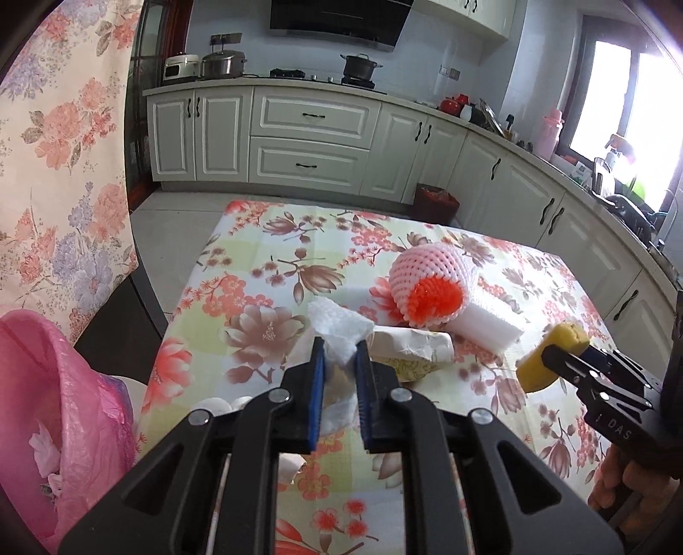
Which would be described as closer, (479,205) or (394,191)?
(479,205)

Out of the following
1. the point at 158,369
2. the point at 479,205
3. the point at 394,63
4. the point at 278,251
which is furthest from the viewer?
the point at 394,63

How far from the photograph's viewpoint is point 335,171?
155.7 centimetres

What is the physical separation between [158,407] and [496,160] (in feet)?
5.128

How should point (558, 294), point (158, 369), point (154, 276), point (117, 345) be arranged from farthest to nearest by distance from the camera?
1. point (154, 276)
2. point (117, 345)
3. point (558, 294)
4. point (158, 369)

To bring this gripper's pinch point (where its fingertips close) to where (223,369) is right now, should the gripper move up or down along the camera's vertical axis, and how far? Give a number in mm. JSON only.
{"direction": "down", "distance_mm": 44}

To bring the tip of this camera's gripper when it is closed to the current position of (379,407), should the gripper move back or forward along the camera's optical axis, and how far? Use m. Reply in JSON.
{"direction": "back", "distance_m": 0.057}

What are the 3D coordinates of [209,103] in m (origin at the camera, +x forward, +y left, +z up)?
(1.163, 0.778, 1.058)

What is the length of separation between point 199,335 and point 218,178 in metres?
1.632

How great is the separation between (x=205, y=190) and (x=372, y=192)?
115.7 centimetres

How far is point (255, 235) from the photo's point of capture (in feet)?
1.148

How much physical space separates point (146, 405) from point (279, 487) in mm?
131

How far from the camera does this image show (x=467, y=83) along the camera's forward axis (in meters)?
1.507

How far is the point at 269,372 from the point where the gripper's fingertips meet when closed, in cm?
11.6

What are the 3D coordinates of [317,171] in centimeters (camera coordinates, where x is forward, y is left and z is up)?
(154.8, 13.8, 68.6)

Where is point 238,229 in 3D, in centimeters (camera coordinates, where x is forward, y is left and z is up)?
(35.3, 14.5, 7.4)

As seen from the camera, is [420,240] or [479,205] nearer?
[420,240]

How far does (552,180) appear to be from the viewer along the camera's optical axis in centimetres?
75.6

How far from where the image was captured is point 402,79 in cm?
152.1

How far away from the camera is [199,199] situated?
1.525m

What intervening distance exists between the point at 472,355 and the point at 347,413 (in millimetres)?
204

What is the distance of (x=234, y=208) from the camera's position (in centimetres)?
38.6

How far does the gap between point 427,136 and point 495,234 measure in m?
0.742

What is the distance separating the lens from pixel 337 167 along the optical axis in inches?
60.64

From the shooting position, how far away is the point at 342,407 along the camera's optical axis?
125 millimetres

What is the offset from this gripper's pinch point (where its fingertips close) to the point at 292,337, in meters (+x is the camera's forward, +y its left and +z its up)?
(0.118, 0.045, -0.019)
